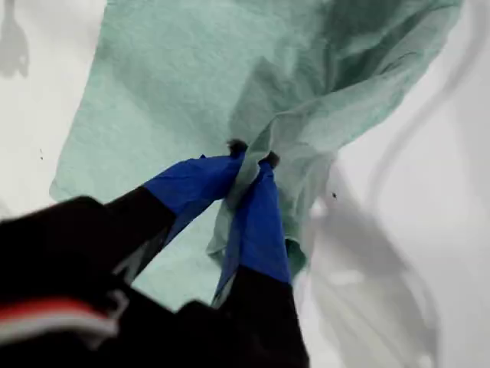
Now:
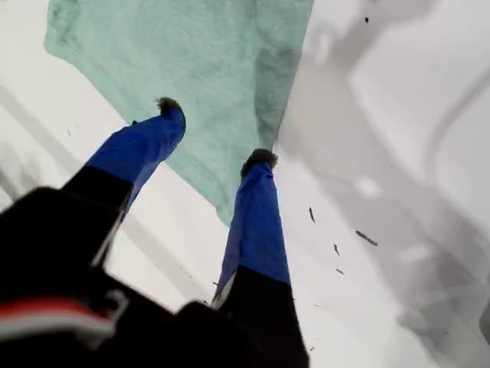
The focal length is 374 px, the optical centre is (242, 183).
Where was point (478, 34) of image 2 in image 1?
[417, 238]
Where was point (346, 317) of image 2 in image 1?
out of view
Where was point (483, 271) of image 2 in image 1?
out of view
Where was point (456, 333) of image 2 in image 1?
out of view
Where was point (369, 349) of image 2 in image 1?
out of view
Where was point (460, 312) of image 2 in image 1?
out of view
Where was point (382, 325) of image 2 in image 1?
out of view
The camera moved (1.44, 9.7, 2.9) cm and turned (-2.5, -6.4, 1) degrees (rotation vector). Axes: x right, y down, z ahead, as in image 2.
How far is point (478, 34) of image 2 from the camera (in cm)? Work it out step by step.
In image 1: (417, 238)
Lens distortion: small
With the camera's turn undone = (417, 238) rotated by (2.5, 6.4, -1) degrees = (471, 221)
Shift in y = 221 - 34 = 187 px
Pixels from centre = 221 - 183 = 38 px
Depth = (focal length * move down - pixels from centre * move ahead) / shift = (374 * 9.7 - 38 * 2.9) / 187 = (3627.8 - 110.2) / 187 = 3517.6 / 187 = 18.8 cm
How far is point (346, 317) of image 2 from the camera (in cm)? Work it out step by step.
In image 1: out of view, so can't triangulate
Depth by eye ≈ 28.1 cm
